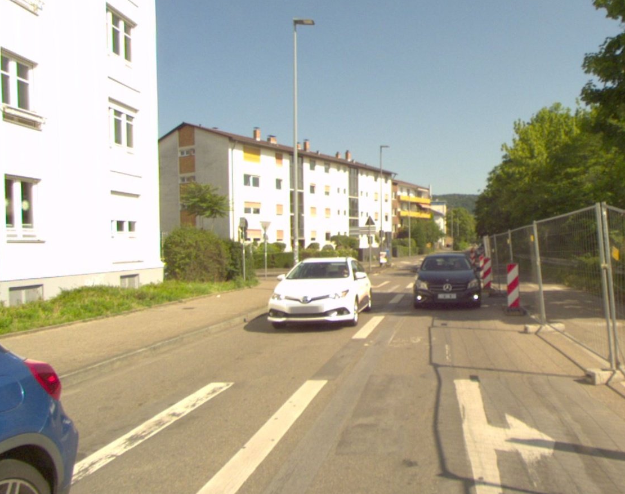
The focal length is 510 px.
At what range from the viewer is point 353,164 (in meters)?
70.1

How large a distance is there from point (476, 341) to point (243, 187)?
48122mm

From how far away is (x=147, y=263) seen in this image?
18.7 metres

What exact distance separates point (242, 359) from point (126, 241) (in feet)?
34.3

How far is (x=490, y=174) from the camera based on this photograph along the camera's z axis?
55.7 m

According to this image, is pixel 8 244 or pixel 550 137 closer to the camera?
pixel 8 244

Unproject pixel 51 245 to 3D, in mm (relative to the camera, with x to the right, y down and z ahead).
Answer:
(-6289, -8, 14506)

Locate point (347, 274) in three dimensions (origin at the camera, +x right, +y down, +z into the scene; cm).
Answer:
(89, 62, 1147)

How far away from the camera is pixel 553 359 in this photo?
7.10 meters

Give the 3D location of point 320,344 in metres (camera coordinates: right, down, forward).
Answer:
(0.24, 1.80, 9.58)

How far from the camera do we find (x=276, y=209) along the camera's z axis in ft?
193

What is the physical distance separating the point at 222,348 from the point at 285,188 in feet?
168

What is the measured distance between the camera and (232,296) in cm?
1872

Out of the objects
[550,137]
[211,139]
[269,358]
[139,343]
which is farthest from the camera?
[211,139]

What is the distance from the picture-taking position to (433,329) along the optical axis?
10455mm

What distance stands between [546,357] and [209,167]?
51686 mm

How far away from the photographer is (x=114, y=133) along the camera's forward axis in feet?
62.5

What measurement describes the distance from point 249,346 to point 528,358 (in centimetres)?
508

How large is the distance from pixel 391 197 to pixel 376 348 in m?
70.6

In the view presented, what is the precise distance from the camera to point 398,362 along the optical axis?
7.56 m

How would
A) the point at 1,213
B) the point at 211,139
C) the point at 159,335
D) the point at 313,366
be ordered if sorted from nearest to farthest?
the point at 313,366 < the point at 159,335 < the point at 1,213 < the point at 211,139

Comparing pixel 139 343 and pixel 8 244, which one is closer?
pixel 139 343

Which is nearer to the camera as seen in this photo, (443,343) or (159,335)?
(443,343)
